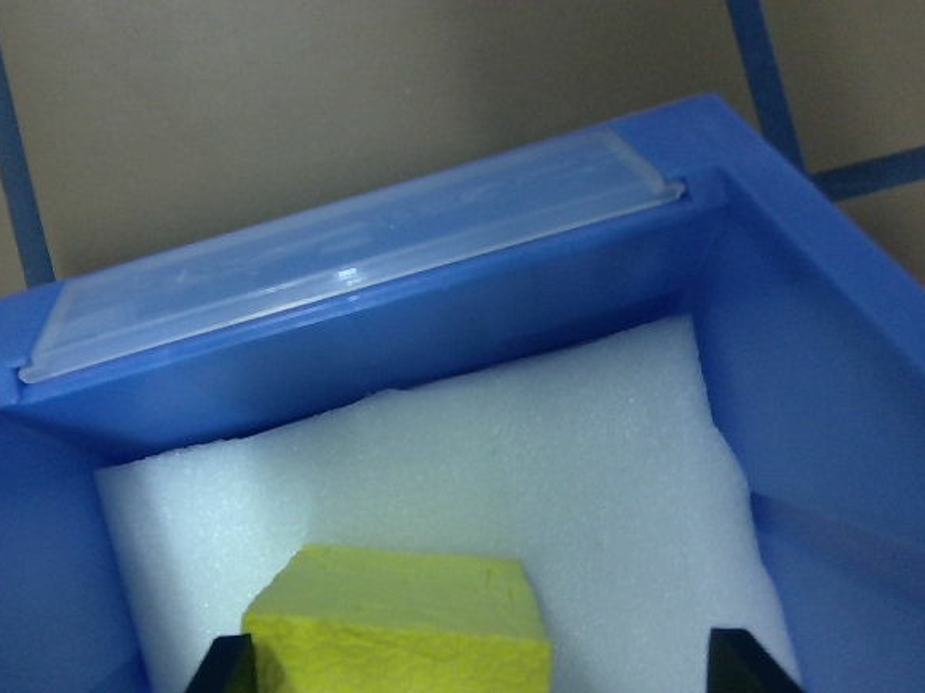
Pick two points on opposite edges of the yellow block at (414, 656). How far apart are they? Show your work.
Real size ~ 5.6 cm
Endpoints: (258, 656), (550, 656)
Size in pixels = 550 - 258 = 292 px
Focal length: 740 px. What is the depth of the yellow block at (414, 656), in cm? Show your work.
Distance from the camera = focal length * real size / size in pixels = 740 * 5.6 / 292 = 14.2 cm
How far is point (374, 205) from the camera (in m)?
0.183
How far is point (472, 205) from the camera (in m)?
0.174
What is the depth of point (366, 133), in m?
0.233
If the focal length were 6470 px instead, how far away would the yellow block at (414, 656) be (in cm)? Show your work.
Distance from the camera = focal length * real size / size in pixels = 6470 * 5.6 / 292 = 124.1 cm
